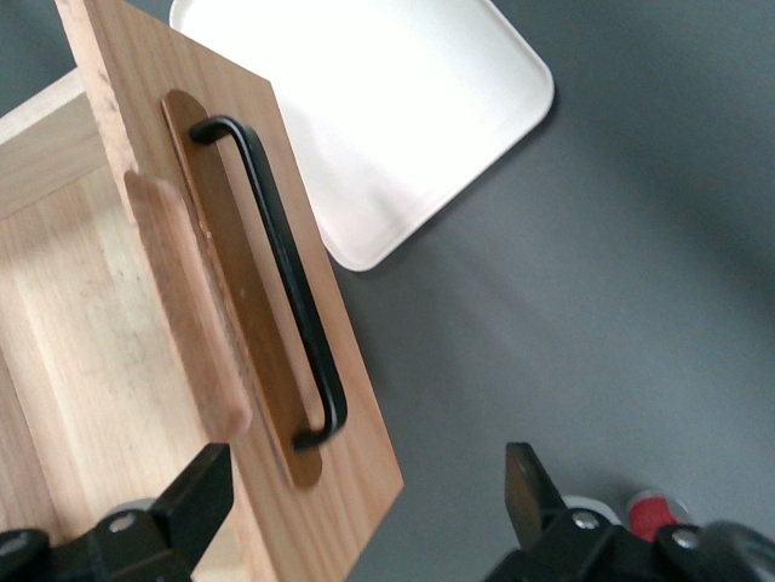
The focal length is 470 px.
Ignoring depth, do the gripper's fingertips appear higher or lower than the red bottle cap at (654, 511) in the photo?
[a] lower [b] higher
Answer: [b] higher
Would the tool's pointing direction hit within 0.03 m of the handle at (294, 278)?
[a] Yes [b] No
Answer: [b] No
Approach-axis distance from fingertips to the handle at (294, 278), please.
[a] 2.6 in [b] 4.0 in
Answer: [a] 2.6 in
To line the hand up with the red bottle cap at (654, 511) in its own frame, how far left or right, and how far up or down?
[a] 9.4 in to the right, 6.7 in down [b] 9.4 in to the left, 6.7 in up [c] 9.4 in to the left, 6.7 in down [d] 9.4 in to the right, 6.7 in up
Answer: [a] 9.4 in to the right, 6.7 in down
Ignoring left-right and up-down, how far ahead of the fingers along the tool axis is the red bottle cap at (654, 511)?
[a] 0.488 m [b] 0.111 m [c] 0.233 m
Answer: [c] 0.233 m
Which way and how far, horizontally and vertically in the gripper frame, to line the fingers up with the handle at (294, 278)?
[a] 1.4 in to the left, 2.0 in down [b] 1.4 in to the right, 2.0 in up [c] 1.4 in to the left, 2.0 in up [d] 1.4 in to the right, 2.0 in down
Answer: [c] 1.4 in to the left, 2.0 in up
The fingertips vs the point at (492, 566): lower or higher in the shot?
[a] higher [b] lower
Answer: [a] higher
